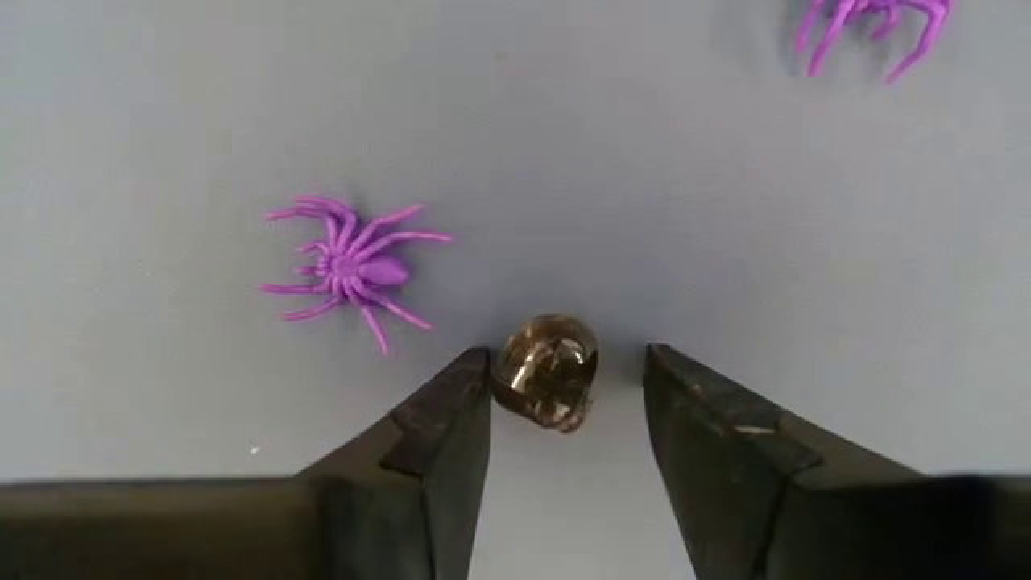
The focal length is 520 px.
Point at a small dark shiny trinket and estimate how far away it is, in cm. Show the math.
Pixel: (545, 364)
Edge pixels: (526, 416), (574, 320)
Size in the image = sqrt((574 - 526)^2 + (416 - 320)^2) = 107 px
Actual size ≈ 2.1 cm
Distance from the camera = focal length * actual size / size in the image = 520 * 2.1 / 107 = 10.2 cm
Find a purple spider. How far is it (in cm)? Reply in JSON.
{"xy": [351, 271], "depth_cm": 9.7}
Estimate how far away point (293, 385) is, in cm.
10.5
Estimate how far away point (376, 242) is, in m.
0.10
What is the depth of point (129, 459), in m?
0.11
